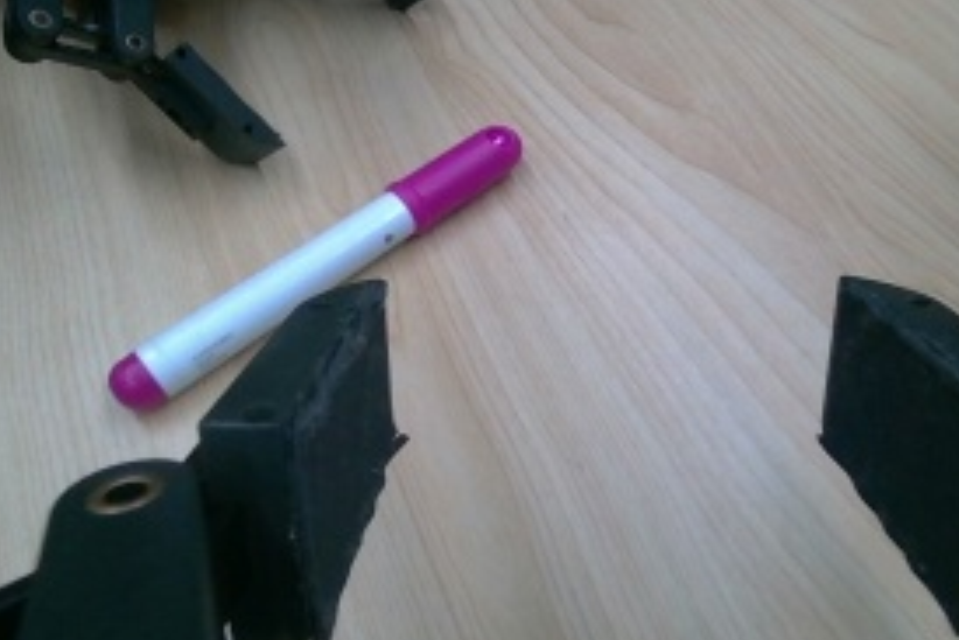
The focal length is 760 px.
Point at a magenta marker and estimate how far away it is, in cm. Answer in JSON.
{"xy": [194, 347], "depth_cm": 19.2}
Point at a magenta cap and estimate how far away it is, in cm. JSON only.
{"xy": [470, 166], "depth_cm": 23.2}
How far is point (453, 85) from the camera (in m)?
0.274
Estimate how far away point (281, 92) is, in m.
0.265
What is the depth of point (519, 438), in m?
0.200
